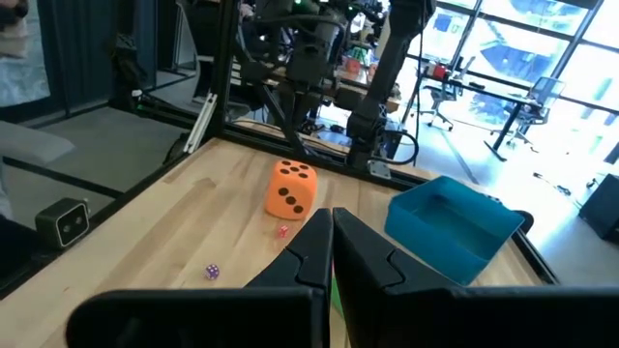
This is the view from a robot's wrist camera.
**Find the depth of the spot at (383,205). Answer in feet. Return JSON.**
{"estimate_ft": 2.2}

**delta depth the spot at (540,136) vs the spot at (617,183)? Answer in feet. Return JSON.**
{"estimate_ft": 4.8}

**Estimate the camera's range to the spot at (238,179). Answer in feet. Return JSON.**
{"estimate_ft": 2.1}

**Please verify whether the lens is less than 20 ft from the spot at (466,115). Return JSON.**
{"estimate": true}

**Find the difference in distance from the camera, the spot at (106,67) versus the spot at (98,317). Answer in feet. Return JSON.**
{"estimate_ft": 9.0}

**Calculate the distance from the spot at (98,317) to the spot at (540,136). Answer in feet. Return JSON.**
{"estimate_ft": 17.7}

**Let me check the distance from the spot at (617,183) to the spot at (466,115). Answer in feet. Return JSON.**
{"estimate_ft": 6.1}

